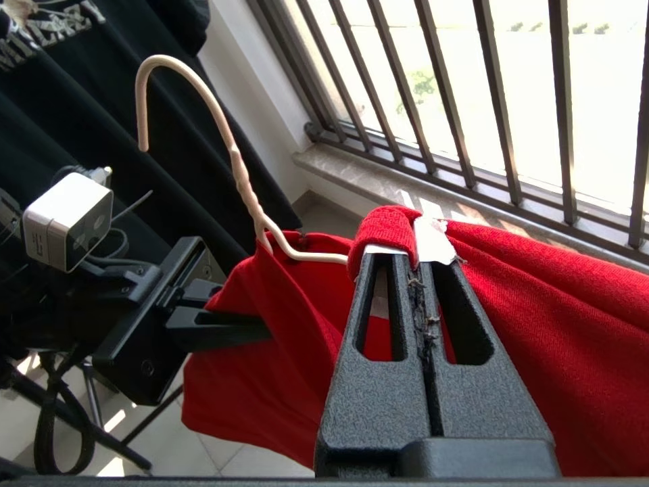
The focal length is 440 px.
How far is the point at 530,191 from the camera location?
908 mm

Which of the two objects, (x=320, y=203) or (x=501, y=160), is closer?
(x=501, y=160)

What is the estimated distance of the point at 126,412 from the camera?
1.544m

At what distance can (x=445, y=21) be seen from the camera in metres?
0.781

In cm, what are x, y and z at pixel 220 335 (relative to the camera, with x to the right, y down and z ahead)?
(-6.6, 5.9, 29.0)

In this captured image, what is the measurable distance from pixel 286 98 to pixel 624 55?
1.080 meters

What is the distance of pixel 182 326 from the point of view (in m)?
0.297

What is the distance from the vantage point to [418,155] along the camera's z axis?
46.48 inches

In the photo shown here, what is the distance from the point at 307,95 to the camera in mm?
1424

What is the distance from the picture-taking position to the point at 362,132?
4.248 ft

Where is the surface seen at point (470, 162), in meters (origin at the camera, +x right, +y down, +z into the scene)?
(0.359, -0.199, 1.035)

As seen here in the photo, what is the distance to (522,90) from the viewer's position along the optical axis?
2.494 ft

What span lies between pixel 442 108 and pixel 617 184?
40.8 cm

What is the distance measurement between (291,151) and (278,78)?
28.9 centimetres

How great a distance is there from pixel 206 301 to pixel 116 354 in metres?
0.062

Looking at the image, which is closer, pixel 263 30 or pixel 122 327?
pixel 122 327

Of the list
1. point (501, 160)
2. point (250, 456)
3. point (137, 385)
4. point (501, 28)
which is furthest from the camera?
point (250, 456)

